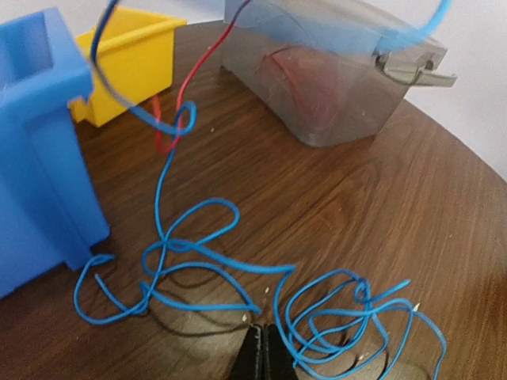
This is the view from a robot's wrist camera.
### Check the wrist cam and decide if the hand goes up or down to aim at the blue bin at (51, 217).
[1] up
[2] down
1

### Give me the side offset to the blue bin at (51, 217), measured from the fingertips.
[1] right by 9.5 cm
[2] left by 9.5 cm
2

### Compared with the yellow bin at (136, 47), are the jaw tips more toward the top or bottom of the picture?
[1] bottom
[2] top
1

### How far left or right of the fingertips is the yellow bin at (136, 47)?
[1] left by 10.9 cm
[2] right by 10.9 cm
1

